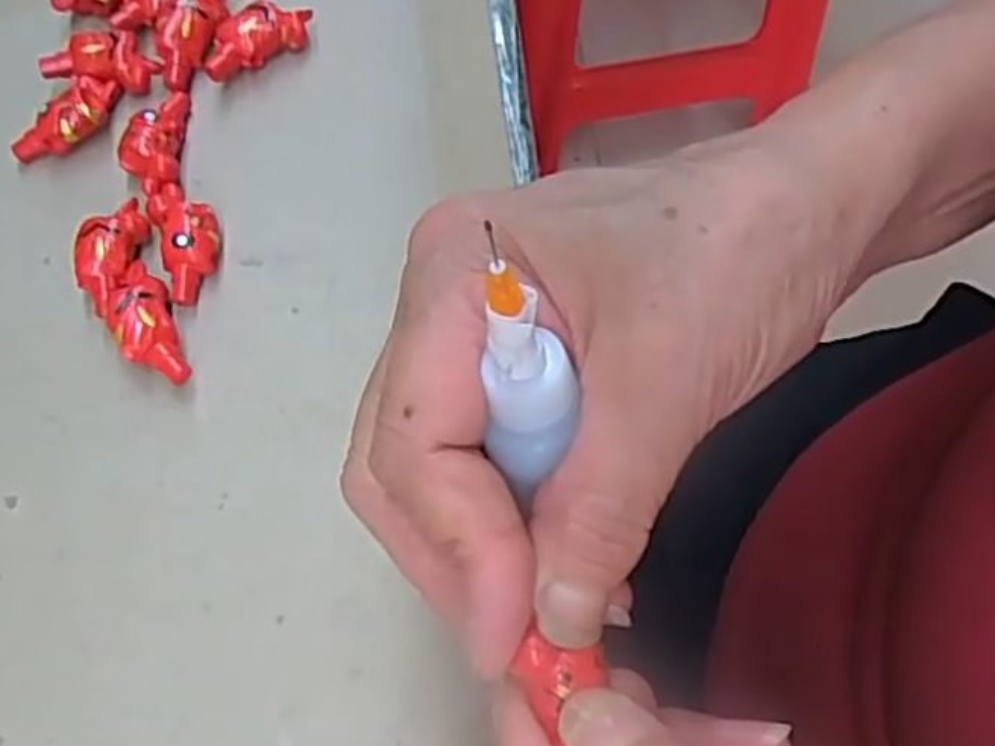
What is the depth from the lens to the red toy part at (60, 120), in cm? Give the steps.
Opposite edges: (23, 163), (113, 81)
Actual size parallel to the image plane: about 3.9 cm
Apparent size = sqrt((113 - 23)^2 + (163 - 81)^2) = 122 px
Focal length: about 970 px
Depth = focal length * actual size / apparent size = 970 * 3.9 / 122 = 31.0 cm
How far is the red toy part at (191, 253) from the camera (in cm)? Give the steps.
Opposite edges: (186, 199), (190, 307)
Actual size parallel to the image plane: about 3.2 cm
Apparent size = sqrt((190 - 186)^2 + (307 - 199)^2) = 108 px
Depth = focal length * actual size / apparent size = 970 * 3.2 / 108 = 28.7 cm
